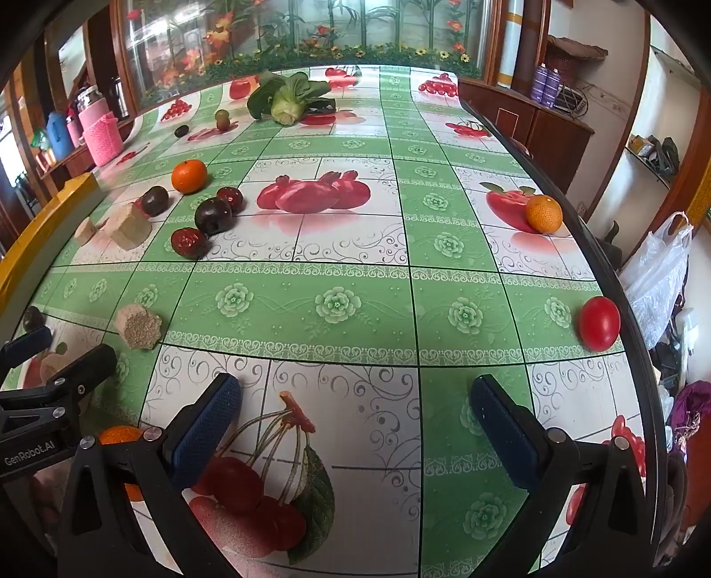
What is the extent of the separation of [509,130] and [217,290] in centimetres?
139.0

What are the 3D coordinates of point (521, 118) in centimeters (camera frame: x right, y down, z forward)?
(77.2, -81.5, 87.2)

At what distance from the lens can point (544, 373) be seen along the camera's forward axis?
0.11 metres

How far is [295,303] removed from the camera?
138mm

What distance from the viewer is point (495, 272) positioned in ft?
0.50

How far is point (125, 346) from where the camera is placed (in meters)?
0.12

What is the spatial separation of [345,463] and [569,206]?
0.945 feet

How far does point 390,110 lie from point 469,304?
0.36 m

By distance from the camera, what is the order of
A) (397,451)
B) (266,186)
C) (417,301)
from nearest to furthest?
(397,451)
(417,301)
(266,186)

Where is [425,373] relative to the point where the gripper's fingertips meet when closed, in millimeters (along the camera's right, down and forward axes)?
(31, -2, -14)

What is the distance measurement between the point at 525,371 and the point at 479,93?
131.4cm

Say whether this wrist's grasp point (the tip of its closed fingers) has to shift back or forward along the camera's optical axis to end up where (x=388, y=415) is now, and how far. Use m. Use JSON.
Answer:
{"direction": "back", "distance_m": 0.026}

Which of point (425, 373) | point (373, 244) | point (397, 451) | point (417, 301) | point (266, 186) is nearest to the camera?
point (397, 451)

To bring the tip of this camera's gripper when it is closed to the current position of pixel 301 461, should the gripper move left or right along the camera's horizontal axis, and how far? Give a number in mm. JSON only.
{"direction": "left", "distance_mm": 21}

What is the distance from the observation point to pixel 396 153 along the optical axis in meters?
0.24

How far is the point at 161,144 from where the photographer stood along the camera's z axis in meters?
0.33

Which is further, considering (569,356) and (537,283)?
(537,283)

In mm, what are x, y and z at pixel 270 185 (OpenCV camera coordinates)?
(-69, -93, 208)

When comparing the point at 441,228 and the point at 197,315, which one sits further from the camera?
the point at 441,228

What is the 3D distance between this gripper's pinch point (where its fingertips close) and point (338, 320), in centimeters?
2.6

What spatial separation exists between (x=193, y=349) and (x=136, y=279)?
0.09 m

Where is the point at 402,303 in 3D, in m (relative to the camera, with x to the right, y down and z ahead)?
(0.025, 0.004, 0.138)

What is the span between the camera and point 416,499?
0.269ft

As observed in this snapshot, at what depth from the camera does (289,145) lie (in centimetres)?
25.8

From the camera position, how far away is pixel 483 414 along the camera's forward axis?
0.09m

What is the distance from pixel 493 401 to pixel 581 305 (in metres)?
0.12

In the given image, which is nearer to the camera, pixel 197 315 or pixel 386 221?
pixel 197 315
